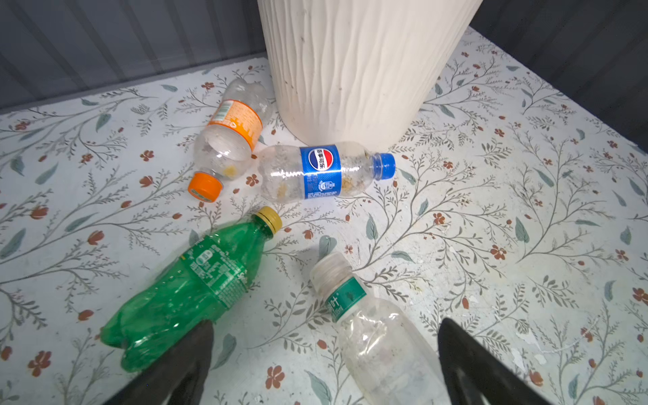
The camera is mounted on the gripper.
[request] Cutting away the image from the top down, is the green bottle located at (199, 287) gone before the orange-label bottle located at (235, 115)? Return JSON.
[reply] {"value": "no"}
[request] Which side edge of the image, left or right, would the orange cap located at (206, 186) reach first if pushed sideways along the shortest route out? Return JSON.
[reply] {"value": "left"}
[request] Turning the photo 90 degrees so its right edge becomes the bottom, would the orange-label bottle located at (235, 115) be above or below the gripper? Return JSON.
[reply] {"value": "above"}
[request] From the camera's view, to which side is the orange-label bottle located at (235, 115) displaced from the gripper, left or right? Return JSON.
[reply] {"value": "left"}
